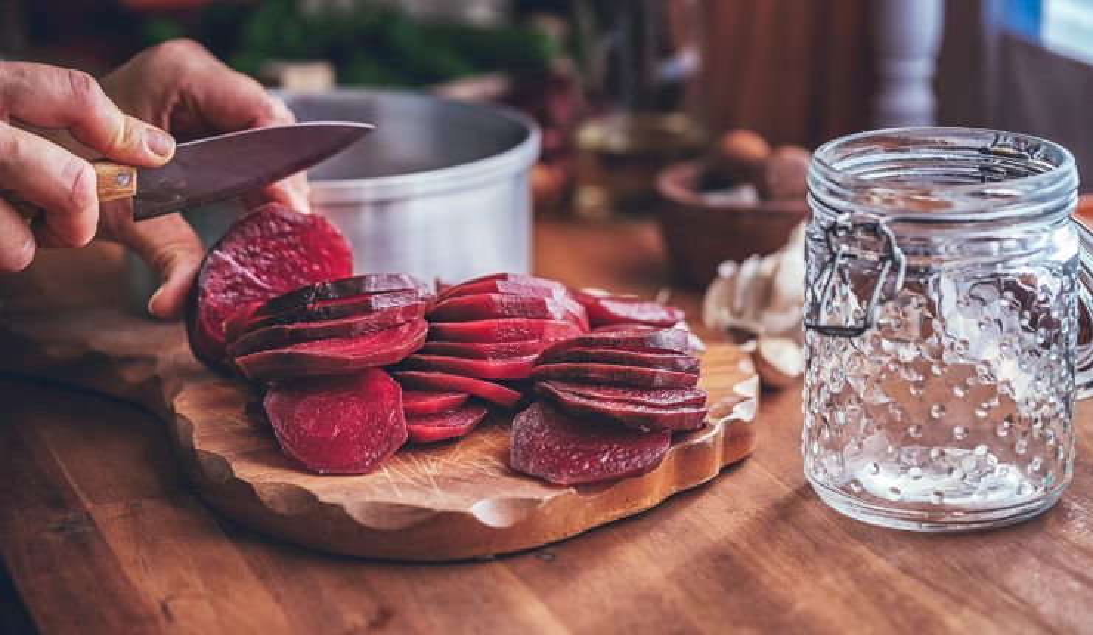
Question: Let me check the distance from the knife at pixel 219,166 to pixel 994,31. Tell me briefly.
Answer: Somewhere around 20.5 inches.

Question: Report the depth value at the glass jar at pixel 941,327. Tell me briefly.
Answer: It's 29.4 inches away.

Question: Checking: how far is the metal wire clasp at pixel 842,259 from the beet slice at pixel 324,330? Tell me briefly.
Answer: Just about 7.9 inches.

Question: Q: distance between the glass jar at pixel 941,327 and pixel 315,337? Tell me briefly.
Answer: Looks like 9.4 inches.

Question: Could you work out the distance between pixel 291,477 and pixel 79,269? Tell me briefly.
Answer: About 14.5 inches.

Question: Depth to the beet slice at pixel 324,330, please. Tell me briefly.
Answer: 30.9 inches from the camera.

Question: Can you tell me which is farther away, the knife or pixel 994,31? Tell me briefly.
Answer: Farther: pixel 994,31

